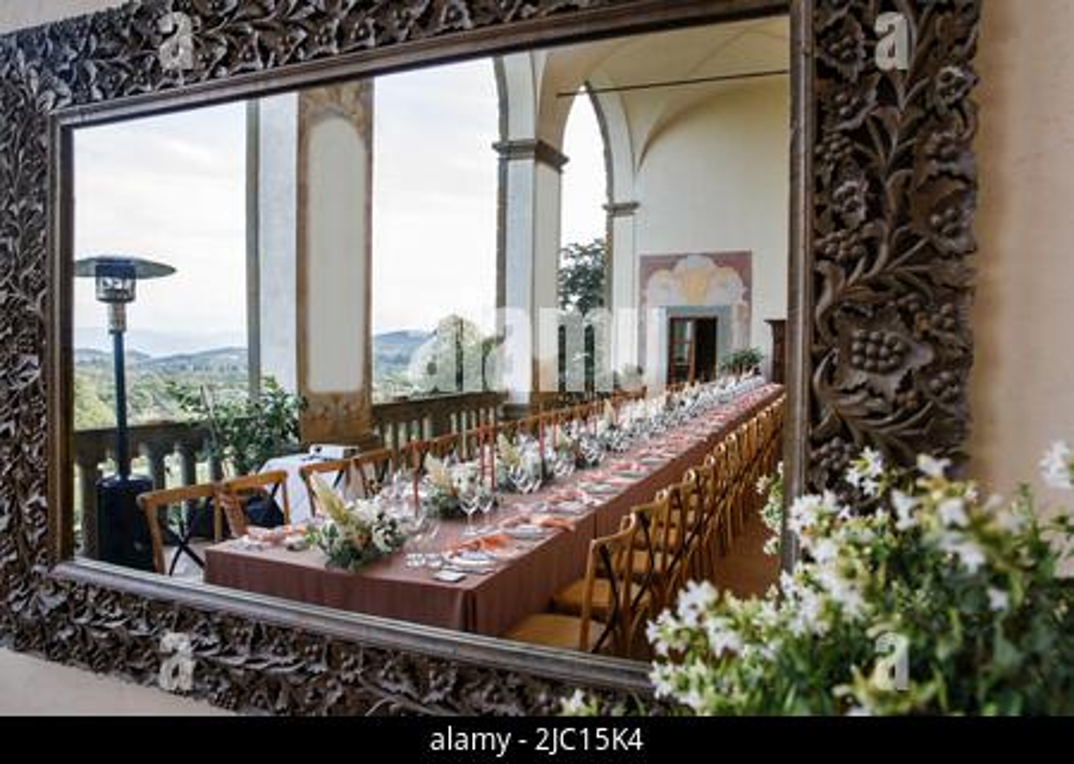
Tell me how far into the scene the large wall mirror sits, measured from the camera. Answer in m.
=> 1.81 metres
